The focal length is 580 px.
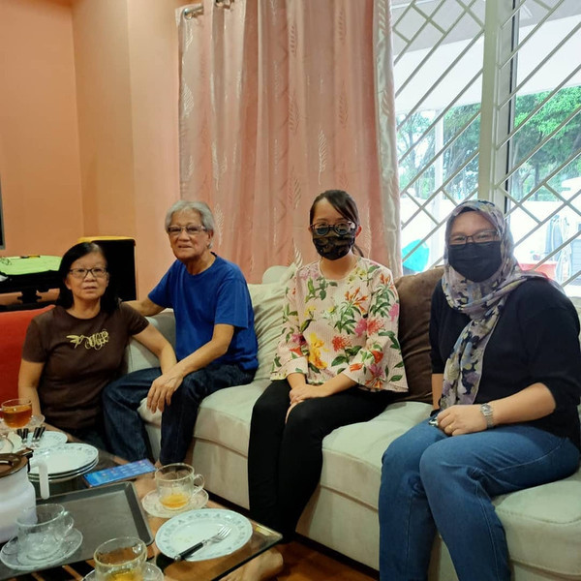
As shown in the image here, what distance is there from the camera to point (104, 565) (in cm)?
92

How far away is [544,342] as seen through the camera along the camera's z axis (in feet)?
4.50

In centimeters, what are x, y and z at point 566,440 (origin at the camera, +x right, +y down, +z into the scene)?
(66, 36, 139)

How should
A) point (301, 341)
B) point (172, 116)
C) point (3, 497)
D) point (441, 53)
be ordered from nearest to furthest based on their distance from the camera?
point (3, 497)
point (301, 341)
point (441, 53)
point (172, 116)

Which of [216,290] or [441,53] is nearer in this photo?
[216,290]

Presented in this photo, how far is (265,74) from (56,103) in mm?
1559

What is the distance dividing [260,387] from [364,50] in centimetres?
149

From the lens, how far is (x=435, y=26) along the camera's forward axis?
2447 mm

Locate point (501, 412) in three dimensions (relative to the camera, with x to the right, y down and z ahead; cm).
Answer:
(50, 29, 138)

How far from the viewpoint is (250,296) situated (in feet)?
7.49

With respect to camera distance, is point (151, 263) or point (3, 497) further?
point (151, 263)

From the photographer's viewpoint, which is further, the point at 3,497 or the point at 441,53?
the point at 441,53

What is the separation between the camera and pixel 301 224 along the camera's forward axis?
273 cm

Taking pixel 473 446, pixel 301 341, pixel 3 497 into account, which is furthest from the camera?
pixel 301 341

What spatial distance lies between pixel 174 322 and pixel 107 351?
43 cm

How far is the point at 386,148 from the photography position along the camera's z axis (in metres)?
2.41

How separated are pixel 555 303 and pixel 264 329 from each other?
1.17 metres

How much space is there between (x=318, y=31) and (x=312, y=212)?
1.14 metres

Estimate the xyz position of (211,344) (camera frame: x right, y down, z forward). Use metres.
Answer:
(-0.28, 0.19, 2.03)

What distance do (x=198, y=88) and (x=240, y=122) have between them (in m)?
0.43

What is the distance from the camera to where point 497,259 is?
1.50 m

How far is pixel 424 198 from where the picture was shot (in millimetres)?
2666

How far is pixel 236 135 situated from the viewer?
2.94m
